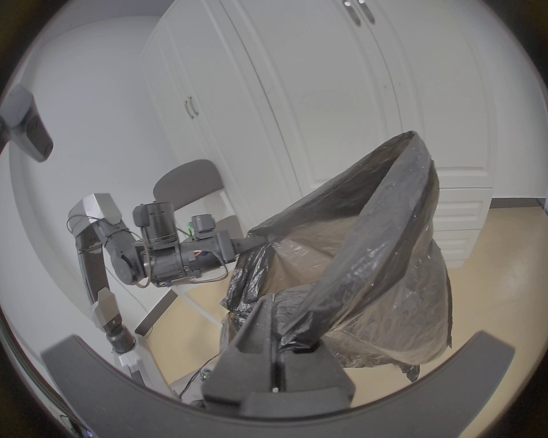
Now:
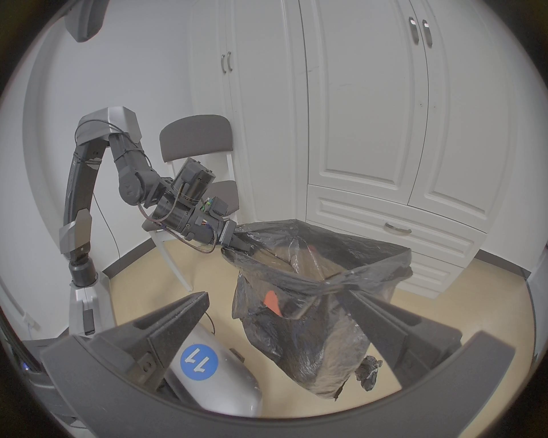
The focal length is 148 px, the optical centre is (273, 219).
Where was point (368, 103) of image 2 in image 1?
[333, 104]
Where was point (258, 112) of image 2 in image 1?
[235, 146]
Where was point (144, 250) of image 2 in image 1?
[168, 301]
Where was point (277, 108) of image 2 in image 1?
[251, 137]
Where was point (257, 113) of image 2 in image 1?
[235, 147]
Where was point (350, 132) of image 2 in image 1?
[326, 139]
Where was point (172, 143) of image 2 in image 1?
[167, 198]
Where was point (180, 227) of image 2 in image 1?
moved
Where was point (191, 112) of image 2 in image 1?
[176, 161]
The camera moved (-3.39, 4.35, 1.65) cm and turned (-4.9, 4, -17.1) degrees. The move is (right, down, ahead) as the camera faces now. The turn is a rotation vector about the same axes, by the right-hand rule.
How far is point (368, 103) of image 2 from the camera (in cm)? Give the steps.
Same point in image 1: (333, 104)
Lens distortion: too large to triangulate
Depth ≈ 33.8 cm
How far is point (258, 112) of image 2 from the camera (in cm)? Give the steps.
Same point in image 1: (235, 146)
Lens distortion: too large to triangulate
Depth ≈ 56.4 cm
